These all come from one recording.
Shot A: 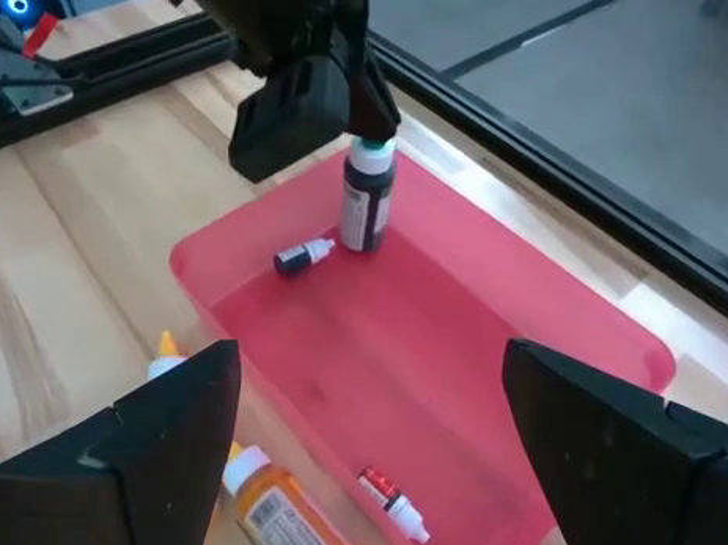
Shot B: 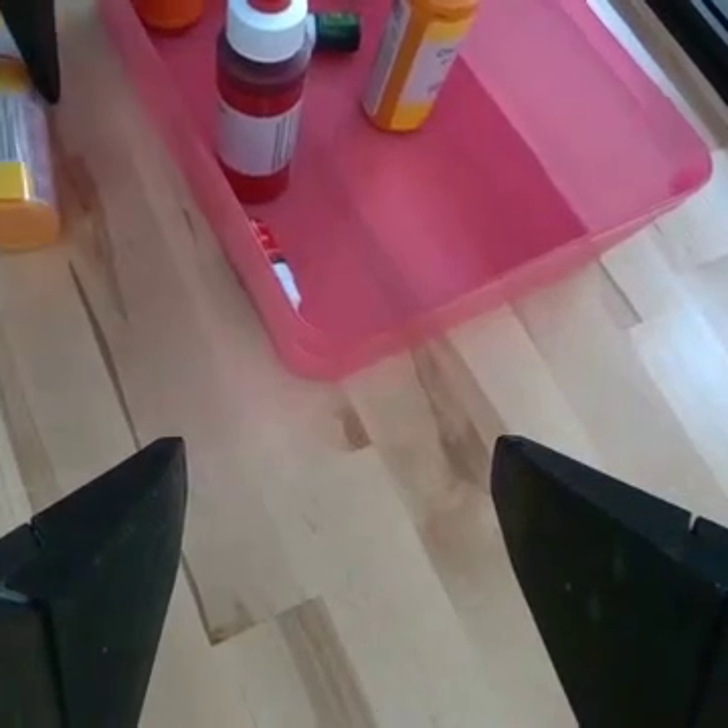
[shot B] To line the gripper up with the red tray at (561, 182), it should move 12.2 centimetres right and 2.4 centimetres up.
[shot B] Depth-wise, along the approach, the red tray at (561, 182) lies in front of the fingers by 24.1 centimetres.
